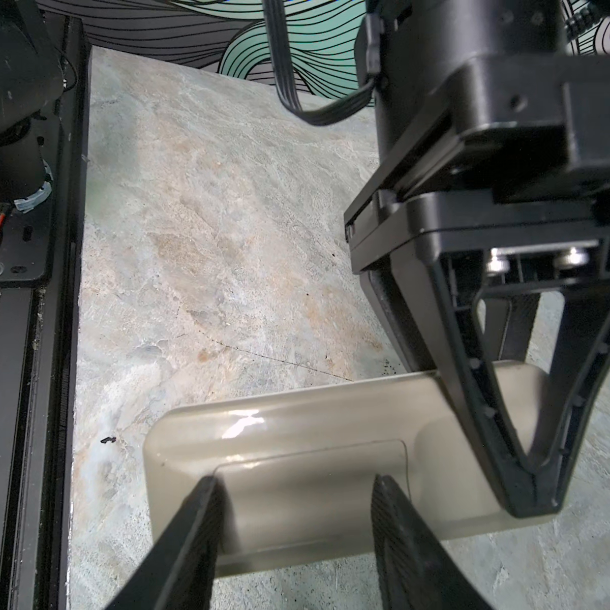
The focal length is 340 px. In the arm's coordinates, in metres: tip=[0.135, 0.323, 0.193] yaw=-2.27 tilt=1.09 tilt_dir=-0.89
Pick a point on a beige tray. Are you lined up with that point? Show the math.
Beige tray: pixel (298, 438)
Where the gripper would land if lowered straight down: (288, 496)
Gap right in the image ≈ 0.001 m
Gap up in the image ≈ 0.014 m
Image right, in the arm's axes = (cos(yaw), sin(yaw)) = (cos(-2.27), sin(-2.27)) = (-0.644, -0.765)
Image up, in the arm's axes = (-sin(yaw), cos(yaw)) = (0.765, -0.644)
Move = gap right * image right + gap up * image up = 0.001 * (-0.644, -0.765) + 0.014 * (0.765, -0.644) = (0.010, -0.010) m
Goal = tip + move = (0.135, 0.323) + (0.010, -0.010) = (0.145, 0.313) m
Distance to move = sqrt(0.010^2 + (-0.010)^2) = 0.014 m
Lined up (within 0.02 m)? 0.014 < 0.02, so yes
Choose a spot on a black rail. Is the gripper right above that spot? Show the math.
Black rail: pixel (12, 370)
Where the gripper would land if lowered straight down: (288, 496)
Gap right in the image ≈ -0.144 m
Gap up in the image ≈ 0.089 m
Image right, in the arm's axes = (cos(yaw), sin(yaw)) = (cos(-2.27), sin(-2.27)) = (-0.644, -0.765)
Image up, in the arm's axes = (-sin(yaw), cos(yaw)) = (0.765, -0.644)
Move = gap right * image right + gap up * image up = -0.144 * (-0.644, -0.765) + 0.089 * (0.765, -0.644) = (0.161, 0.053) m
Goal = tip + move = (0.135, 0.323) + (0.161, 0.053) = (0.296, 0.376) m
Distance to move = sqrt(0.161^2 + 0.053^2) = 0.169 m
Lined up (within 0.02 m)? 0.169 >= 0.02, so no
